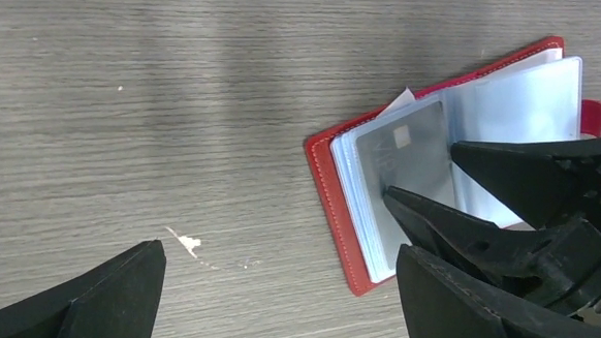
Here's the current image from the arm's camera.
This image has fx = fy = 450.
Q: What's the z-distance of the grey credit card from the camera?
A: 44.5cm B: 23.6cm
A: B: 23.6cm
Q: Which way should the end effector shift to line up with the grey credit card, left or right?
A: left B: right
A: B: right
